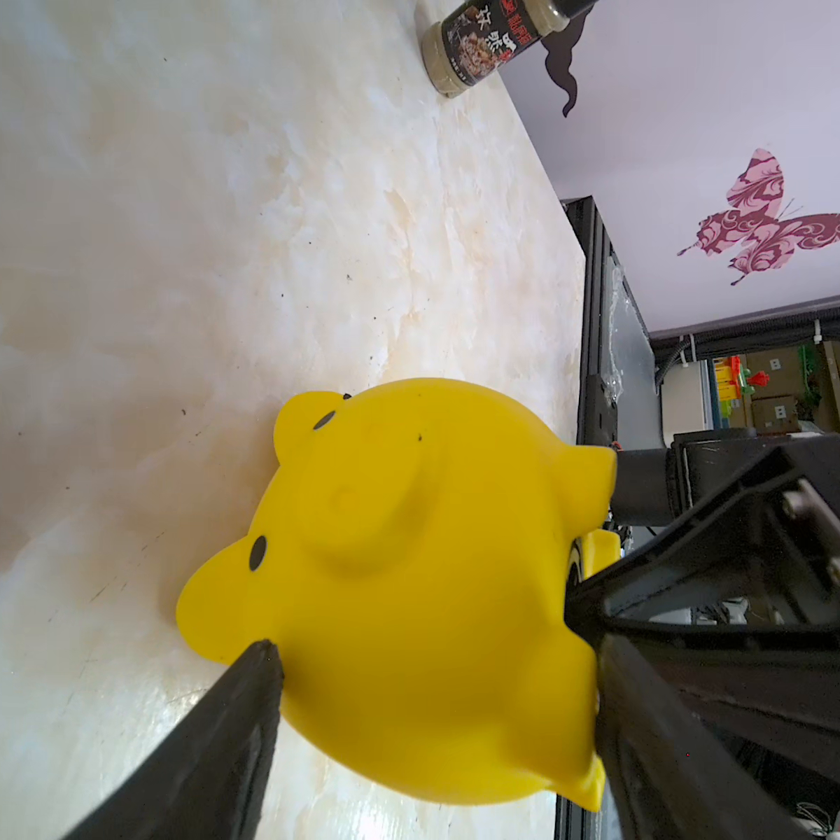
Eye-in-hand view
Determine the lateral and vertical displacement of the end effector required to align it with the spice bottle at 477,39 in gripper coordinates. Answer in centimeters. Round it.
3 cm to the right / 14 cm up
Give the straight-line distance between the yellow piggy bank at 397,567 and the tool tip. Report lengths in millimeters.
approximately 20 mm
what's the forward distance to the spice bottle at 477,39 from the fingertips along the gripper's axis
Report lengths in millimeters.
approximately 268 mm
